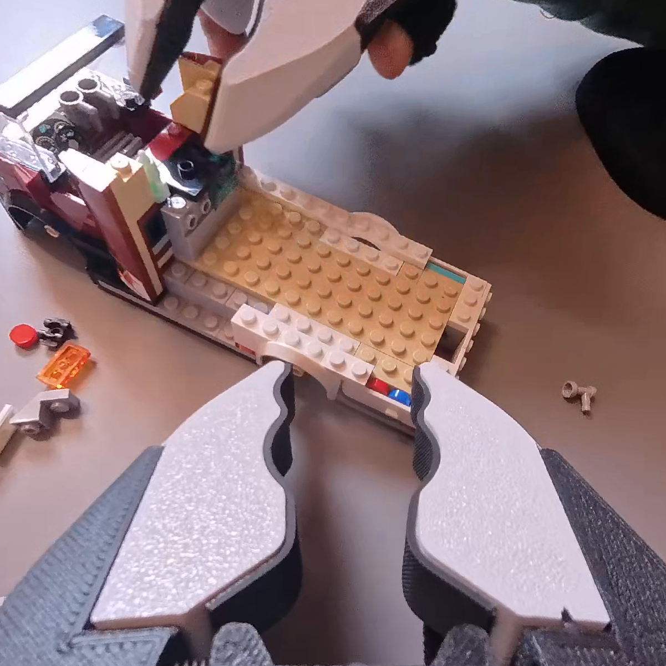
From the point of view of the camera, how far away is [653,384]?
0.587 feet

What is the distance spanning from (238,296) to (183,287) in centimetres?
2.0

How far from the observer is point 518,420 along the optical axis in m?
0.164

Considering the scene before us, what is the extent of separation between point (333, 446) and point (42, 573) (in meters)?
0.098

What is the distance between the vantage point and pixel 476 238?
0.212m

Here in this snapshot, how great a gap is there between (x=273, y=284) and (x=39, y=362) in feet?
0.276

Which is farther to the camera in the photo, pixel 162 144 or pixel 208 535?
pixel 162 144

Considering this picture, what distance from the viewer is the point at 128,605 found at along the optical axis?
0.196 feet

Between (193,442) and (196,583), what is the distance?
34mm

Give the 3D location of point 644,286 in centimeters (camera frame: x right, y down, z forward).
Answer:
(14.6, -1.9, 20.7)

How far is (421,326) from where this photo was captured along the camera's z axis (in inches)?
6.26

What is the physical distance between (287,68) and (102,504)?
126 millimetres

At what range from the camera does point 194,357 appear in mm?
165

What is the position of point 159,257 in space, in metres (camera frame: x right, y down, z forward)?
(-0.057, -0.023, 0.157)

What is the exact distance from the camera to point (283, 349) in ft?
0.476

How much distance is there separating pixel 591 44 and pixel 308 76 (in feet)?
0.871

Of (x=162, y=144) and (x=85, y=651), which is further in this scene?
(x=162, y=144)

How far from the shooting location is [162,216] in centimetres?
15.0

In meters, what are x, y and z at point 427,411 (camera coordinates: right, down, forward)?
(0.023, 0.020, 0.102)

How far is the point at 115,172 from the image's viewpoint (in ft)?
0.420
